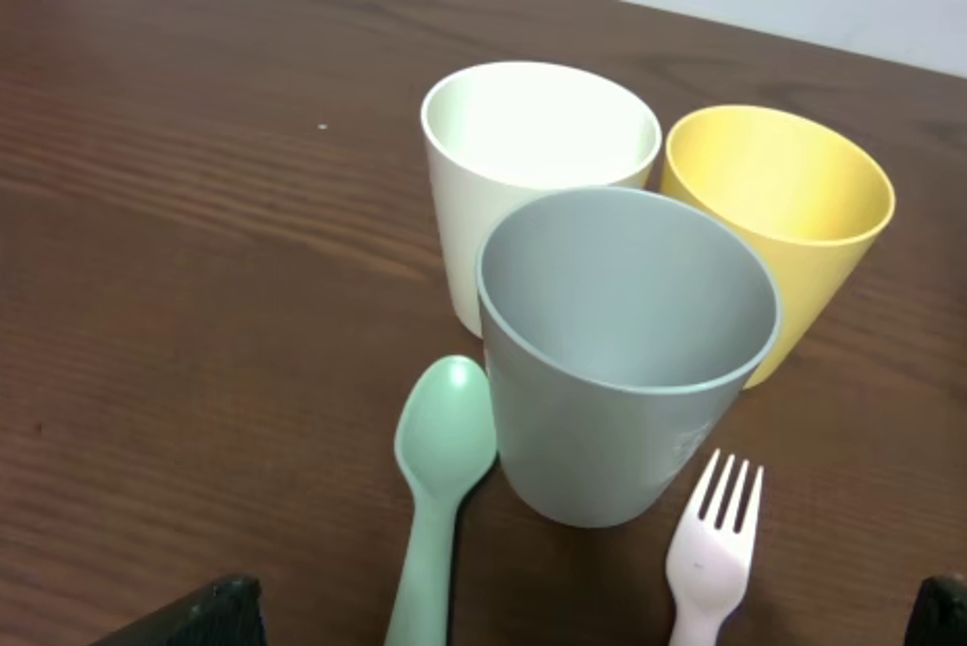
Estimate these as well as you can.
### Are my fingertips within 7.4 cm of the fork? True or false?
false

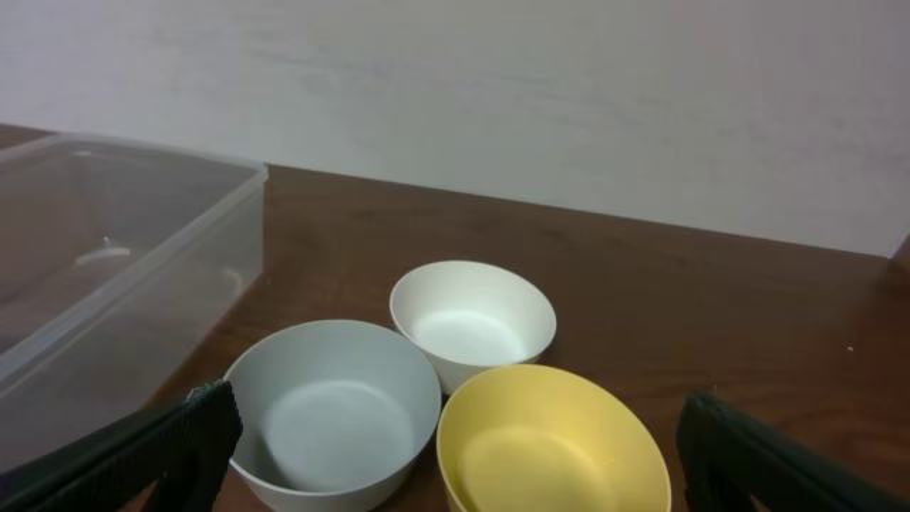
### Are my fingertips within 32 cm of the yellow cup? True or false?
true

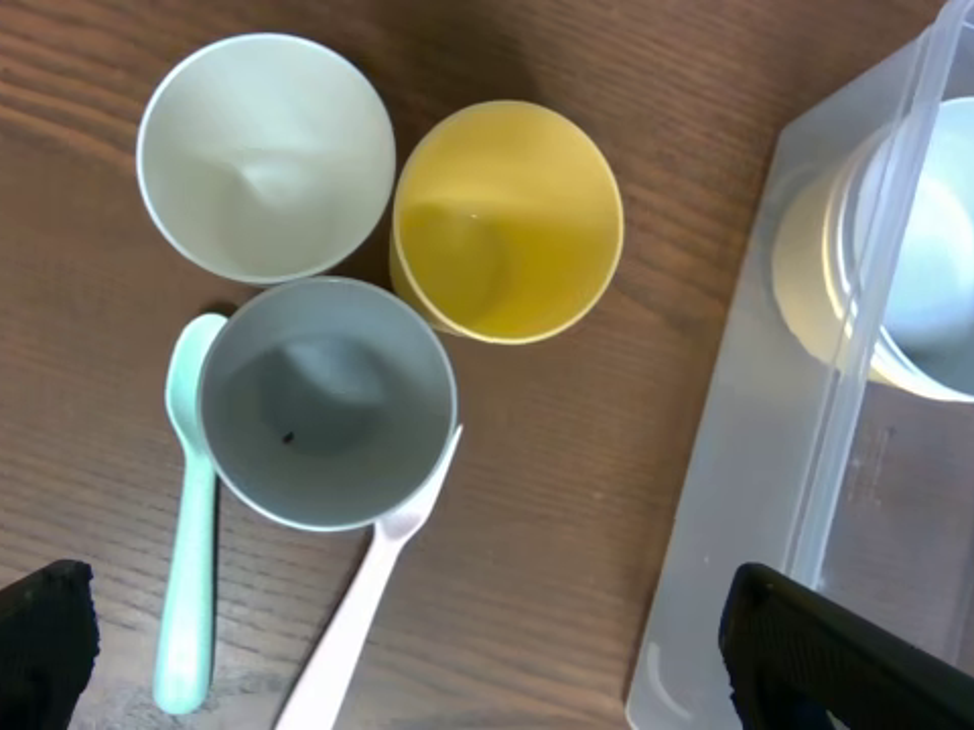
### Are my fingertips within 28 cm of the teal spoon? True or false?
true

